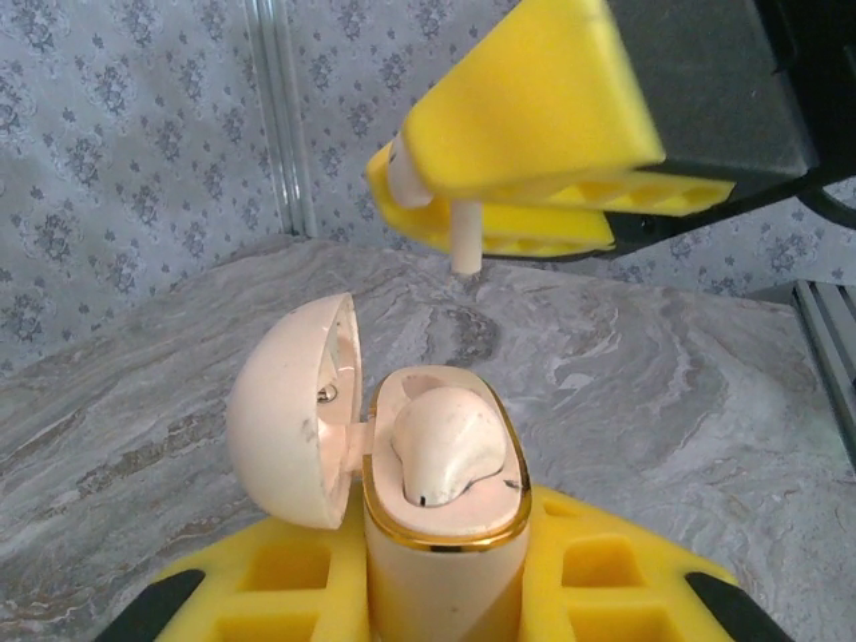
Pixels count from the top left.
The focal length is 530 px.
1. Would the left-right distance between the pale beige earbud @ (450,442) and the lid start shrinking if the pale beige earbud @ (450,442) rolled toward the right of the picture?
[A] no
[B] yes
A
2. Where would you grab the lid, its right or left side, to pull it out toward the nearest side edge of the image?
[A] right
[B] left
B
